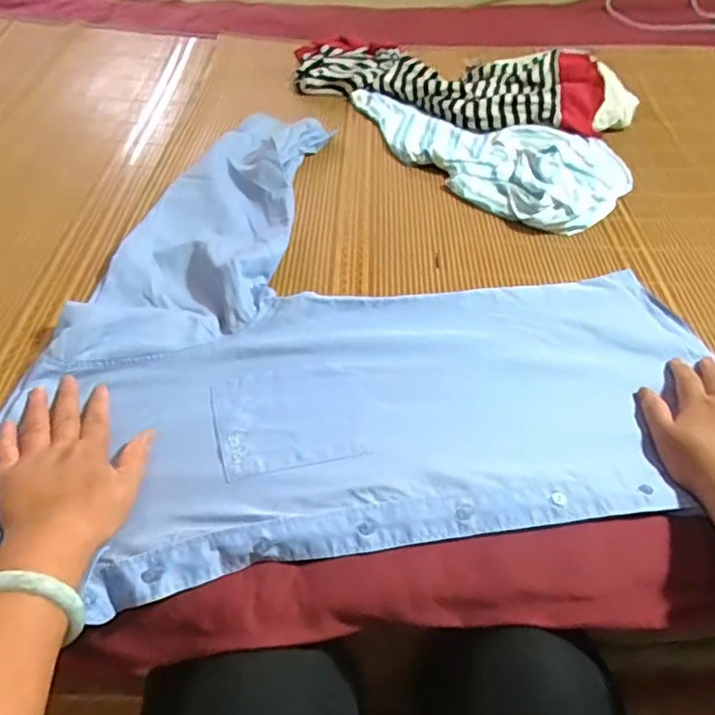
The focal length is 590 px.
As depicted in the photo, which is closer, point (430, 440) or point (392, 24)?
point (430, 440)

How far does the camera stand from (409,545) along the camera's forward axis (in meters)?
0.464

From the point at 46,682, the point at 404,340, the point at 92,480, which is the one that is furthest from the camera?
the point at 404,340

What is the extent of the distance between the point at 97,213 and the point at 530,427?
58.5cm

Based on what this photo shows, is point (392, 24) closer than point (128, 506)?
No

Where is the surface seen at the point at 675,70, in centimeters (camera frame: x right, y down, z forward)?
(57.6, -52.0, 107.3)

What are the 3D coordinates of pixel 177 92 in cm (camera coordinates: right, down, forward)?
(-30.0, -44.4, 99.1)

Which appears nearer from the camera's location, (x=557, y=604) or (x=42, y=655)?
(x=42, y=655)

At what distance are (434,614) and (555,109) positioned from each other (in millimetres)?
770

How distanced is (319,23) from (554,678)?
4.166 ft

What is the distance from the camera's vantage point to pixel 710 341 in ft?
2.112

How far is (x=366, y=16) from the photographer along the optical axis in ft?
4.228

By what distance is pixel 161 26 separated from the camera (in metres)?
1.157

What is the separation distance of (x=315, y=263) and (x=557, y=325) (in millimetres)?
281

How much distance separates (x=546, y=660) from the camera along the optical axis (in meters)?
0.447

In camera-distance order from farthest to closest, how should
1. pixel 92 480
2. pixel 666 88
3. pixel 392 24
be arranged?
pixel 392 24
pixel 666 88
pixel 92 480

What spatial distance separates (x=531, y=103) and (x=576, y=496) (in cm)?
67.8

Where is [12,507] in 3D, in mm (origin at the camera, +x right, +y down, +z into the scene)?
(-259, 113, 445)

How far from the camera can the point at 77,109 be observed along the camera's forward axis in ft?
3.064

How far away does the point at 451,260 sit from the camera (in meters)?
0.723

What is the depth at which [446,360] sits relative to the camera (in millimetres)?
585

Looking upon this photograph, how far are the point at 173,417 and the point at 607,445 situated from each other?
15.66 inches

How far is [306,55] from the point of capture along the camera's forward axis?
1086mm
